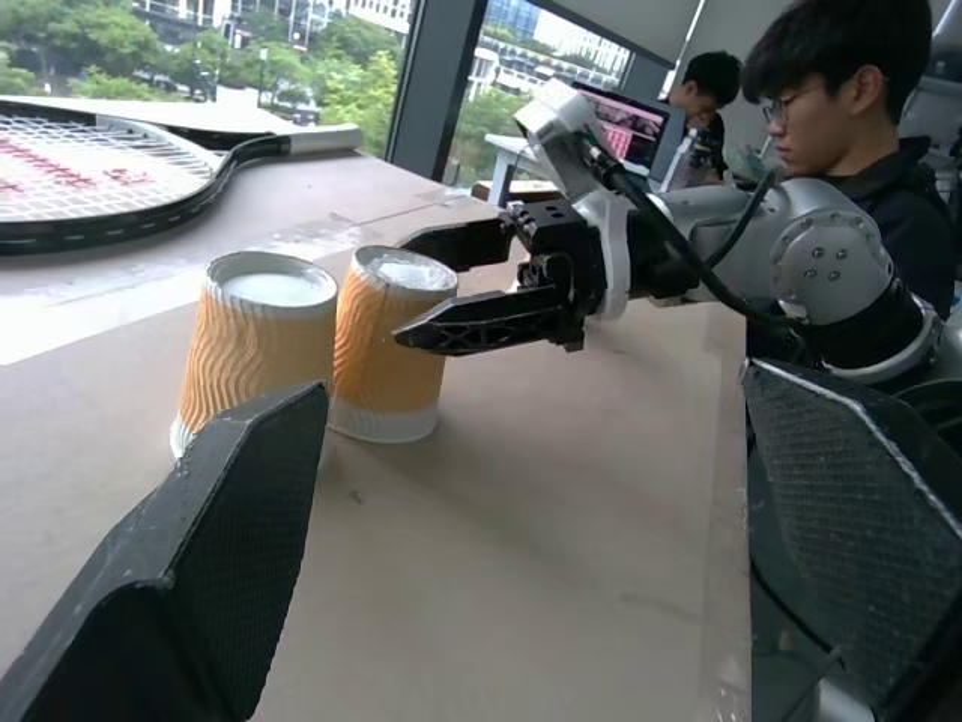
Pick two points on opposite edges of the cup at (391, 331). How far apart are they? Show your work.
Physical size ≈ 9.9 cm
Endpoints: (375, 442), (404, 250)
Size in pixels = √((404 - 375)² + (442 - 250)²) = 194 px
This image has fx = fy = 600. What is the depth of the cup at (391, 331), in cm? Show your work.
Depth = focal length × physical size / size in pixels = 600 × 9.9 / 194 = 30.6 cm
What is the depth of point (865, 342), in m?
0.324
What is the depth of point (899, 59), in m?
0.818
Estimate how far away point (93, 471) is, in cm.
22.3
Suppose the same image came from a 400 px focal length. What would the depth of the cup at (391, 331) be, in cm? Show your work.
Depth = focal length × physical size / size in pixels = 400 × 9.9 / 194 = 20.4 cm
